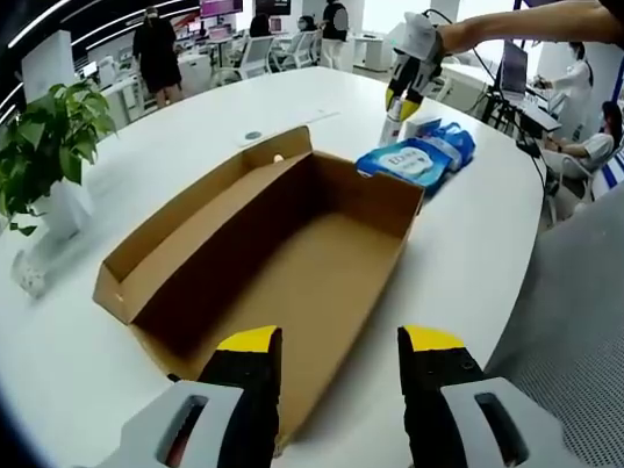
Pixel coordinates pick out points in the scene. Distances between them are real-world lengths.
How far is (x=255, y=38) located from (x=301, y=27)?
3.420 ft

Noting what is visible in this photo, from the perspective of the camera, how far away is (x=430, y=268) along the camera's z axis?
0.291 meters

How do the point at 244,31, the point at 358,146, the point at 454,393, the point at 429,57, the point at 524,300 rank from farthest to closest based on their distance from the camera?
the point at 244,31, the point at 358,146, the point at 429,57, the point at 524,300, the point at 454,393

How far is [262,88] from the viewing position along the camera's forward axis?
2.659 feet

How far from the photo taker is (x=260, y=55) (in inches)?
82.09

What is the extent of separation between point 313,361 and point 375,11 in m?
5.895

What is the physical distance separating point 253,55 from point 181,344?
269.3cm

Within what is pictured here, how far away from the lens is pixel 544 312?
0.675 ft

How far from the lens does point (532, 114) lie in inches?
21.44

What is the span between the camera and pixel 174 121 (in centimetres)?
65.6

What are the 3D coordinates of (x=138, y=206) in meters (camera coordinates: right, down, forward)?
(-0.339, -0.048, 0.388)

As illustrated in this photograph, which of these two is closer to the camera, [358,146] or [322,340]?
[322,340]

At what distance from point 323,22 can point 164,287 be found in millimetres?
3890

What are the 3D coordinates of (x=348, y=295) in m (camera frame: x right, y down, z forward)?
(0.040, 0.070, 0.270)

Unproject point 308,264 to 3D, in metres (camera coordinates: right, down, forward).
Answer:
(-0.005, 0.037, 0.301)

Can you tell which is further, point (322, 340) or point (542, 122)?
point (542, 122)

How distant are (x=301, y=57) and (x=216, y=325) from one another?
138.06 inches

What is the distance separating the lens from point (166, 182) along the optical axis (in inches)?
16.92

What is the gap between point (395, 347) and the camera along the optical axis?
0.230 m

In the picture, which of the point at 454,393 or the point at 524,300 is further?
the point at 524,300

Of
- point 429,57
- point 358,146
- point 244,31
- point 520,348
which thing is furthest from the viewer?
point 244,31

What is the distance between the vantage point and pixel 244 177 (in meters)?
0.398

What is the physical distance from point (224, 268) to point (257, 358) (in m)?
0.185
